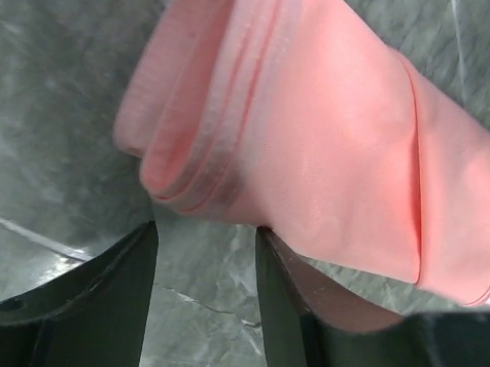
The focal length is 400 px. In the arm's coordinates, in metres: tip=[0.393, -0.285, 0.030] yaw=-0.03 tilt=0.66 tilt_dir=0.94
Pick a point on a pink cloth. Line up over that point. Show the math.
Pink cloth: pixel (269, 112)
Going straight down, the gripper lands at: (191, 218)
Error right in the image ≈ 0.019 m
Error up in the image ≈ 0.046 m
Image right, in the arm's axes = (cos(yaw), sin(yaw)) = (cos(-0.03), sin(-0.03)) = (1.000, -0.030)
Image up, in the arm's axes = (-sin(yaw), cos(yaw)) = (0.030, 1.000)
Move = error right · image right + error up · image up = 0.019 · (1.000, -0.030) + 0.046 · (0.030, 1.000) = (0.020, 0.045) m
Target = tip + move = (0.393, -0.285) + (0.020, 0.045) = (0.413, -0.240) m
Length of the move = √(0.020² + 0.045²) = 0.049 m
Lined up already (within 0.02 m)? 0.049 ≥ 0.02, so no
